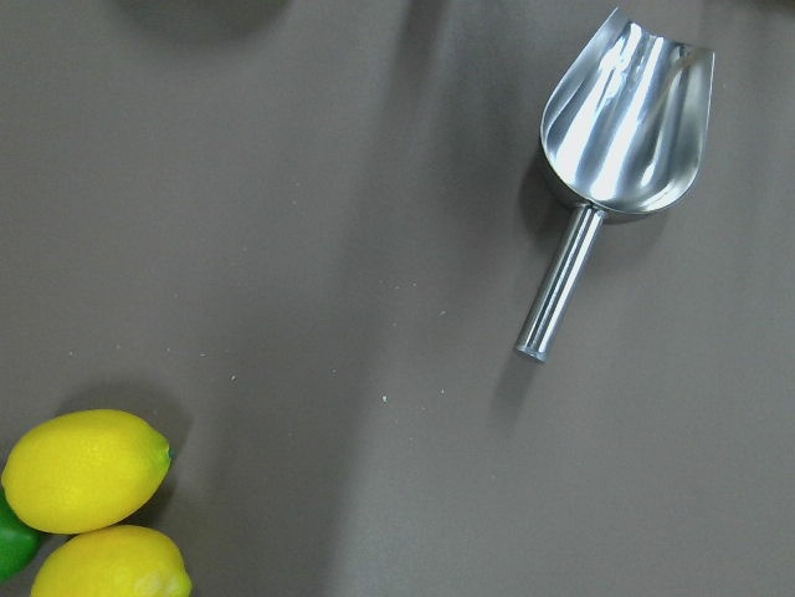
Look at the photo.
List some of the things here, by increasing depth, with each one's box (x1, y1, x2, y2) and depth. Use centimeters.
1. yellow lemon: [31, 525, 191, 597], 30.7 cm
2. yellow lemon: [1, 409, 171, 534], 30.7 cm
3. green lime: [0, 489, 41, 582], 32.3 cm
4. metal scoop: [516, 9, 714, 362], 35.6 cm

